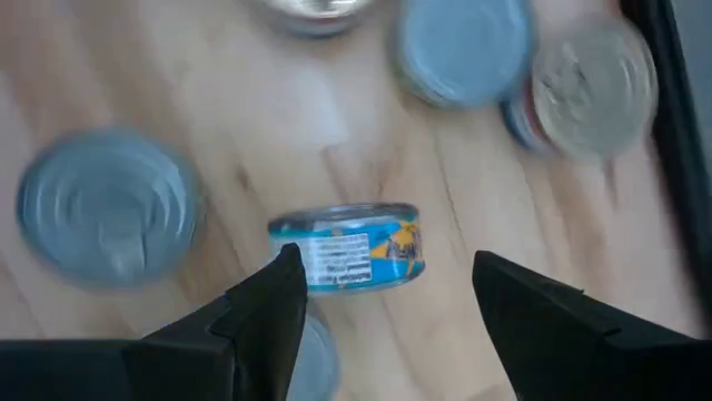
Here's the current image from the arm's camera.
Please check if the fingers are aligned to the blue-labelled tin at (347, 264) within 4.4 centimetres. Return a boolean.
True
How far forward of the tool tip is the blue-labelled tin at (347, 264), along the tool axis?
41 millimetres.
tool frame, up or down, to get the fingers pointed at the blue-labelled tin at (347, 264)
Down.
